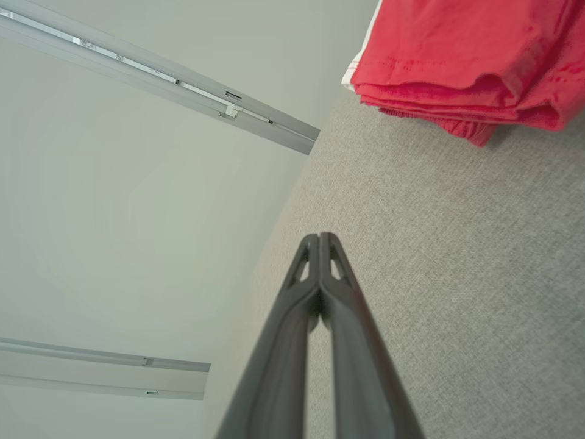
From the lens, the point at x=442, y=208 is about 18.2 cm away.
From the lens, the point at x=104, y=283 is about 84.3 cm away.
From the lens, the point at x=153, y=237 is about 79.2 cm away.
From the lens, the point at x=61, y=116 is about 61.4 cm away.
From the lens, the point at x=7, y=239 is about 73.8 cm away.
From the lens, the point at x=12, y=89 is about 57.6 cm away.
